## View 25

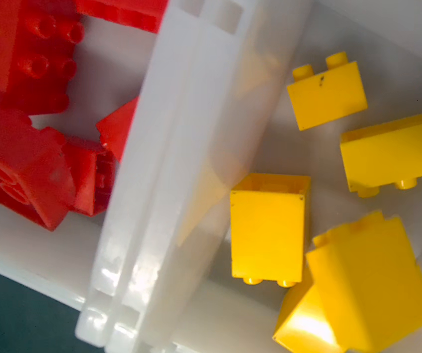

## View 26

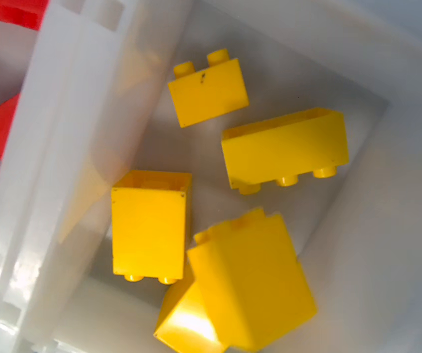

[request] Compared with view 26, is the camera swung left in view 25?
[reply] yes
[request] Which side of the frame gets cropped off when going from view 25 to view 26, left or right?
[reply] left
